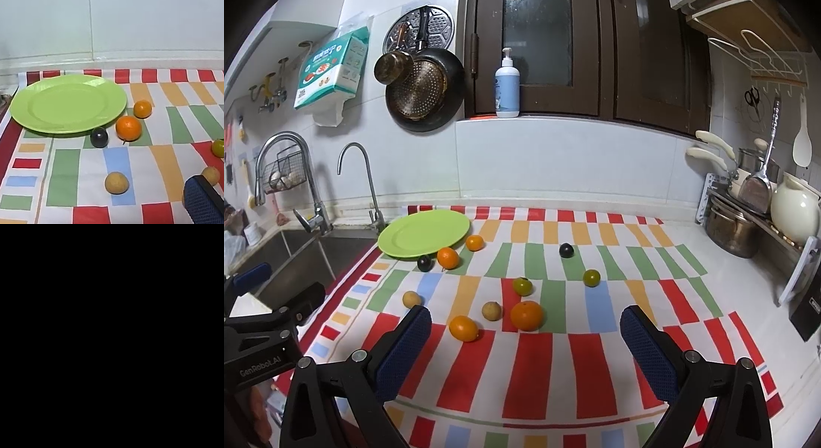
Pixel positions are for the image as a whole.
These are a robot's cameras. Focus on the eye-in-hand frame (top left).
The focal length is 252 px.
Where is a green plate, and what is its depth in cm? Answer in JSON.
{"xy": [42, 110], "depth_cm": 46.6}
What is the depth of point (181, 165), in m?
0.32
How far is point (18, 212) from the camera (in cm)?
27.2
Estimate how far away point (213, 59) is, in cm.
55.6
